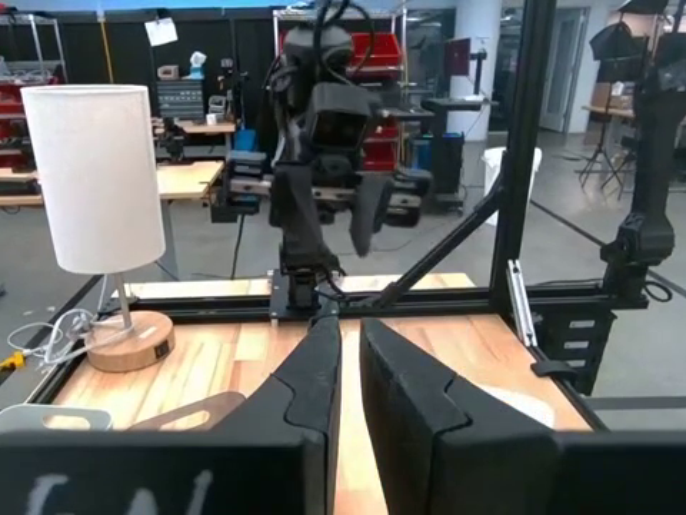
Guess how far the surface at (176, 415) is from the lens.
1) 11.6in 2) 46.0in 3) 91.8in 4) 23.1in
4)
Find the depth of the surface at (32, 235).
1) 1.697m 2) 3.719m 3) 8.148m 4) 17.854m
2)
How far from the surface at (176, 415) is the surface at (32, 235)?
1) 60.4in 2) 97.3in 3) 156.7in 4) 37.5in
3)
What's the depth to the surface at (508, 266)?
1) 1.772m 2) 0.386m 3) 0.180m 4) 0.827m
4)
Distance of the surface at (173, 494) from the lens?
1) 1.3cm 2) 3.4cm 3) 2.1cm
2)
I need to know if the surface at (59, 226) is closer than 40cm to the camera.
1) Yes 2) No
2)
